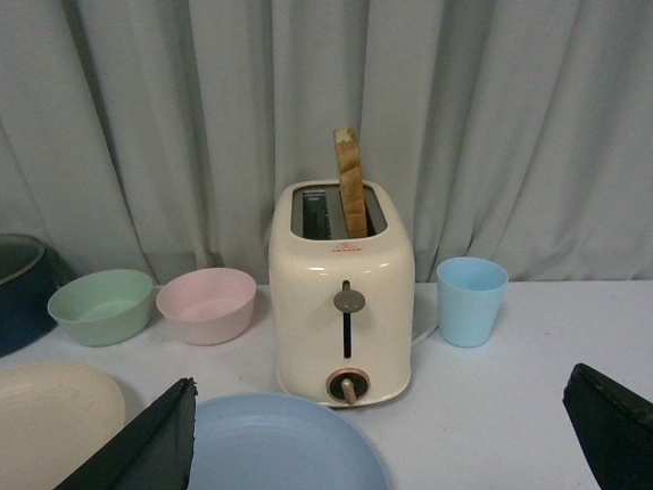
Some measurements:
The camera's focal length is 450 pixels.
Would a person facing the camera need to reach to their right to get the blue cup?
No.
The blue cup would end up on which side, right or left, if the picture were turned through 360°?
Right.
